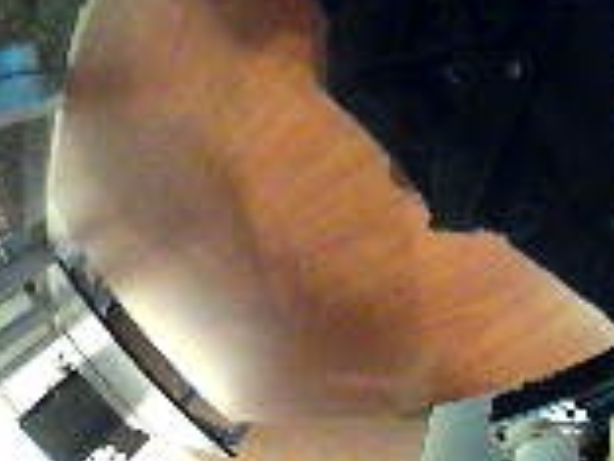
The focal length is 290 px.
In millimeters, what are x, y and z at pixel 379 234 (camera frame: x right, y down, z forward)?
(57, 3, 225)

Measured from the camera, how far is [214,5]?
0.196 m

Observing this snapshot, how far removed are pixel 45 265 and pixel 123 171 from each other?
182.6 cm

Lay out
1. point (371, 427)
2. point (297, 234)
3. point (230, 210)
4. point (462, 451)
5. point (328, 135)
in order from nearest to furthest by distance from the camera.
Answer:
1. point (328, 135)
2. point (297, 234)
3. point (230, 210)
4. point (462, 451)
5. point (371, 427)

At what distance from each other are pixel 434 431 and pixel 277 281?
1173mm

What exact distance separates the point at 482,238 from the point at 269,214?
17.5 centimetres

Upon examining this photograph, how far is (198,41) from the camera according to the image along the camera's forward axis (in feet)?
0.707

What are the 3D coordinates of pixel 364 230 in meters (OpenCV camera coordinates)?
(0.045, 0.000, 0.230)

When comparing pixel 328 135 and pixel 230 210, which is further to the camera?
pixel 230 210

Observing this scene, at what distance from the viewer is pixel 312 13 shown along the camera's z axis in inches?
6.80

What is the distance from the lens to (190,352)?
1.532 feet

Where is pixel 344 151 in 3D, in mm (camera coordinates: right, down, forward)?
(27, -57, 209)

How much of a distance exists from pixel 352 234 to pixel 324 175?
5.3 centimetres

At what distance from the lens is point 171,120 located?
0.867 ft

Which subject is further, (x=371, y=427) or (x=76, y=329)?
(x=371, y=427)

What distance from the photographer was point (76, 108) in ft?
1.081

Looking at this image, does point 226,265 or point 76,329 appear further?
point 76,329

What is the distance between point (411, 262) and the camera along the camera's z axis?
22.4cm

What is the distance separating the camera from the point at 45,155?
1.070m

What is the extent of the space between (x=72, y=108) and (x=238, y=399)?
54.4 centimetres

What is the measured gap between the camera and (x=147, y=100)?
0.266 metres

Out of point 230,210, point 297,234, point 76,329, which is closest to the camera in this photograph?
point 297,234

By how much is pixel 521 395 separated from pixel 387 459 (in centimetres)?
210.9
